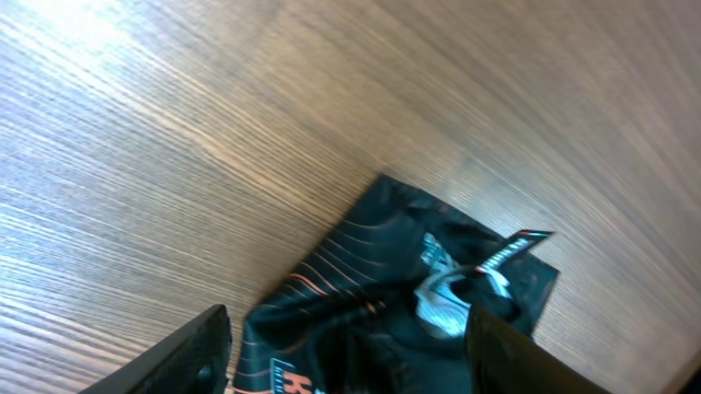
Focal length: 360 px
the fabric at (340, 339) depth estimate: 26.1 cm
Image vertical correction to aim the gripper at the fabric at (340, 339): Down
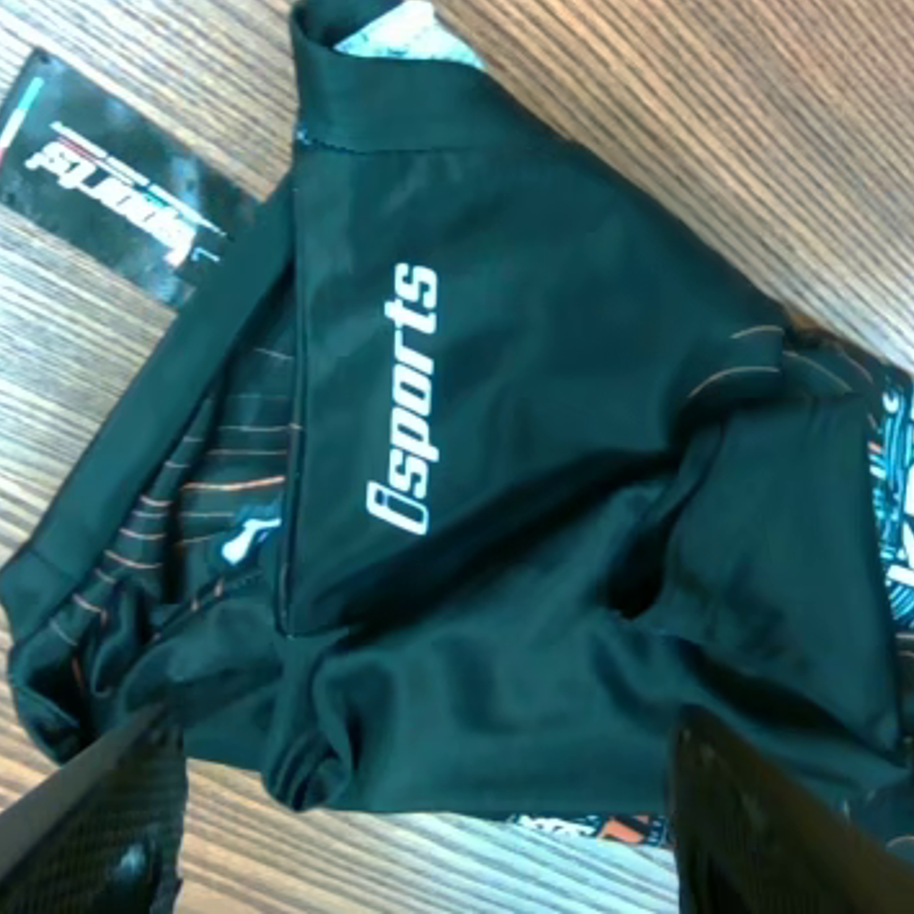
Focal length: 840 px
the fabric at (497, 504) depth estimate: 19.7 cm
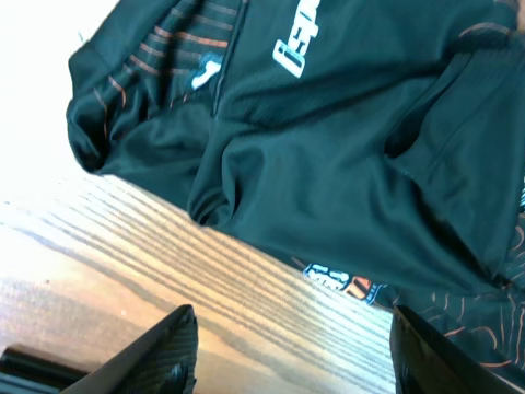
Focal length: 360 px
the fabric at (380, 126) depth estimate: 18.0 cm
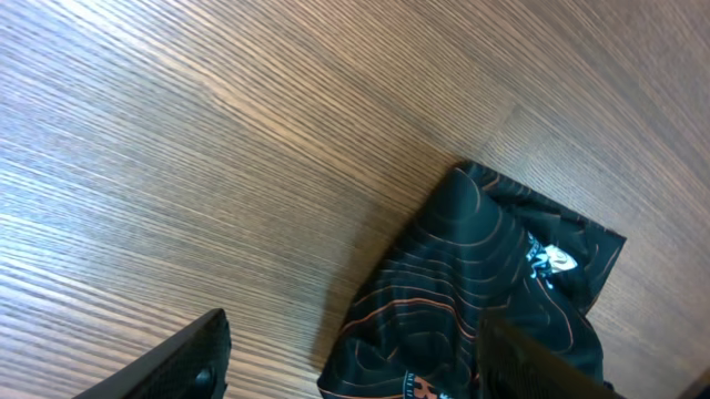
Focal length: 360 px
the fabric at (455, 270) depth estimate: 22.8 cm
